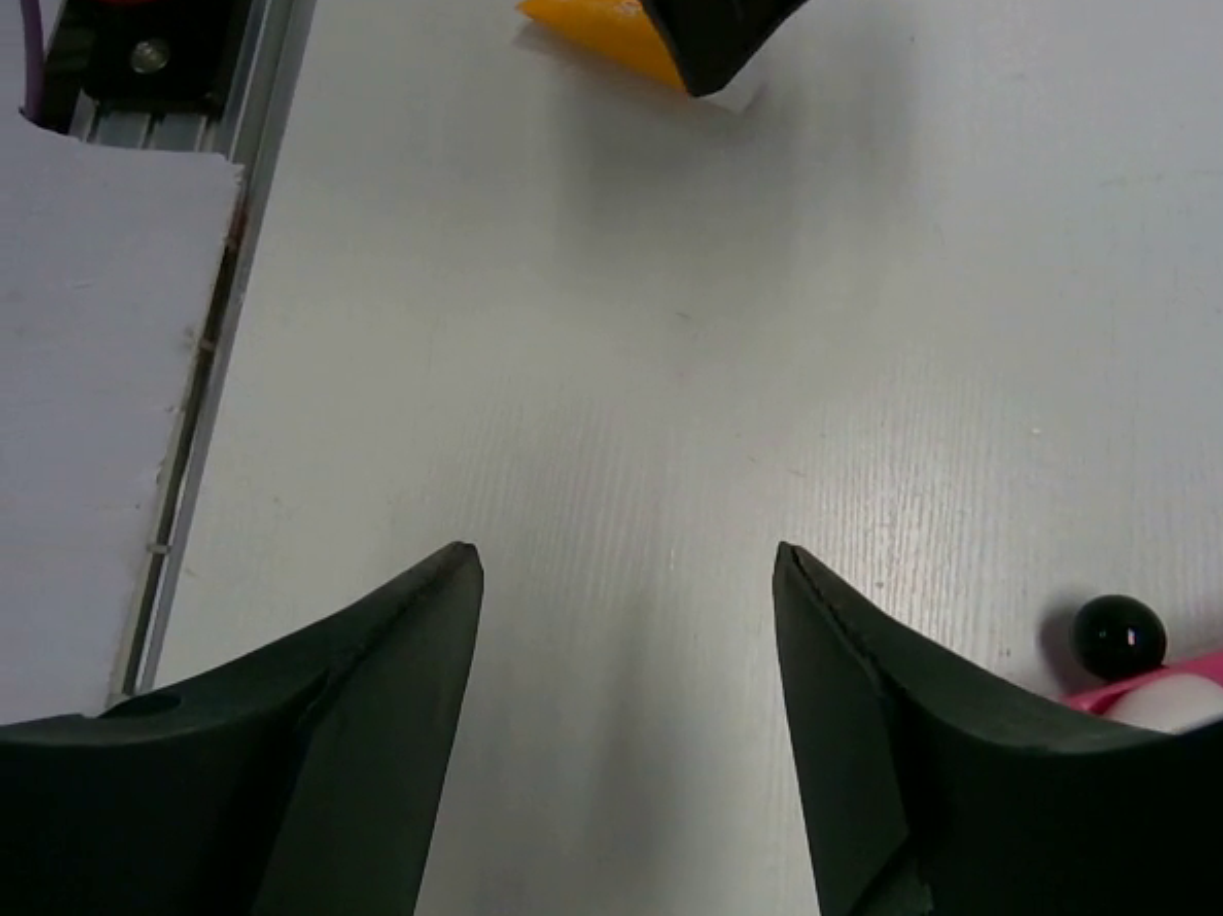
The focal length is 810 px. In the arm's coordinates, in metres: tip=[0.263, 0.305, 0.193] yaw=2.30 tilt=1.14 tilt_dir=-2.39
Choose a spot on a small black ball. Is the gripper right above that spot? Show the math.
Small black ball: pixel (1119, 637)
Going straight down, the gripper lands at: (665, 629)
Gap right in the picture ≈ 0.158 m
Gap up in the picture ≈ -0.005 m
Picture right, in the arm's axes = (cos(yaw), sin(yaw)) = (cos(2.30), sin(2.30)) = (-0.666, 0.746)
Picture up, in the arm's axes = (-sin(yaw), cos(yaw)) = (-0.746, -0.666)
Move = gap right * picture right + gap up * picture up = 0.158 * (-0.666, 0.746) + (-0.005) * (-0.746, -0.666) = (-0.101, 0.121) m
Target = tip + move = (0.263, 0.305) + (-0.101, 0.121) = (0.162, 0.426) m
Distance to move = sqrt((-0.101)^2 + 0.121^2) = 0.158 m
Lined up (within 0.02 m)? 0.158 >= 0.02, so no
